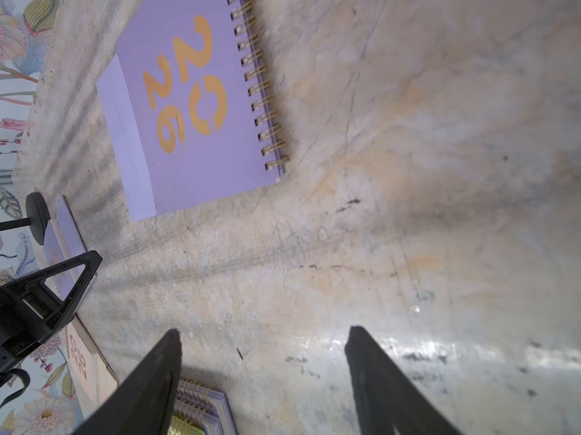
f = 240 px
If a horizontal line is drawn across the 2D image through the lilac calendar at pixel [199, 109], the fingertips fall below it.
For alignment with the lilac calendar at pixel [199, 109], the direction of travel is left.
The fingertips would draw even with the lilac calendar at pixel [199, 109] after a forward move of 12 cm.
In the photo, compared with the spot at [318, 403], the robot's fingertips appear higher.
